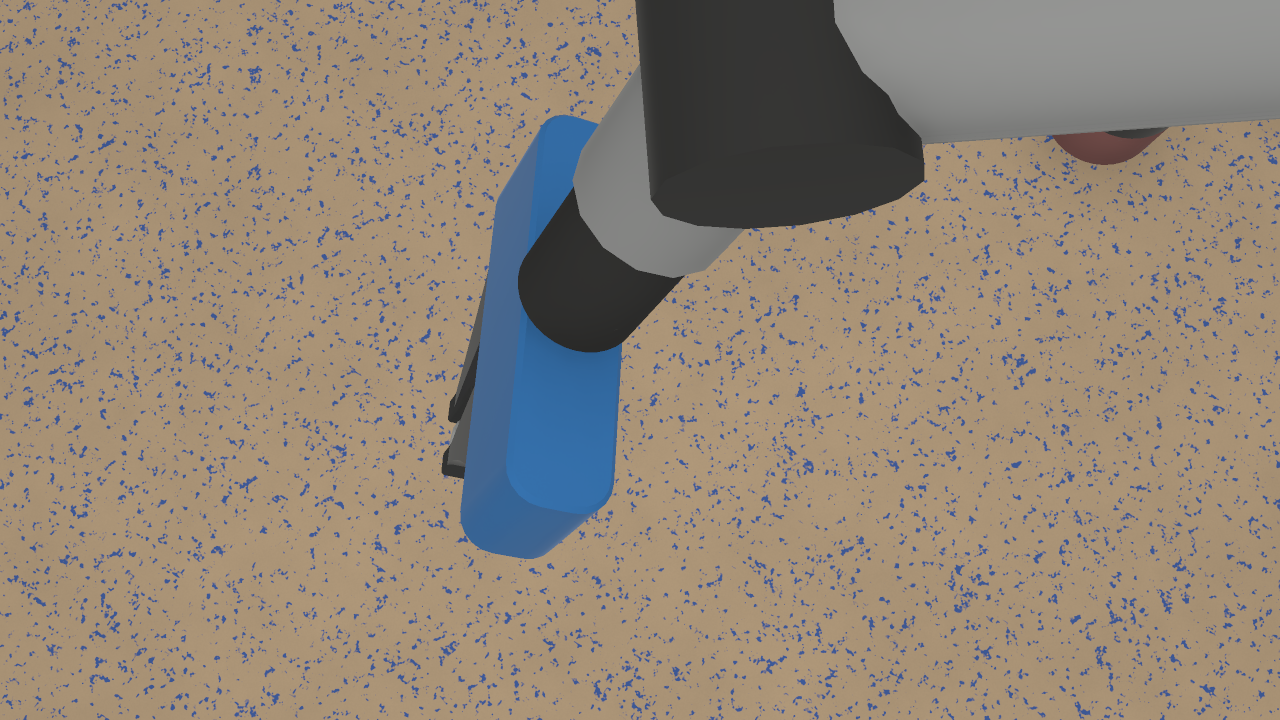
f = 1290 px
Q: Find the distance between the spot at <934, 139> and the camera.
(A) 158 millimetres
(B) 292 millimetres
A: B
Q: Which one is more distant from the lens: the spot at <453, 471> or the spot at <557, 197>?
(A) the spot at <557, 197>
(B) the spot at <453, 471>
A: B
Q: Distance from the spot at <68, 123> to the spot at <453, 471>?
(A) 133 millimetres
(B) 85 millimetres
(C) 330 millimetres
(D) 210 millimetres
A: C
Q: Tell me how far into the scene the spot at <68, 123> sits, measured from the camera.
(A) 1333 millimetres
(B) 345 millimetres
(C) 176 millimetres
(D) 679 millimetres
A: D
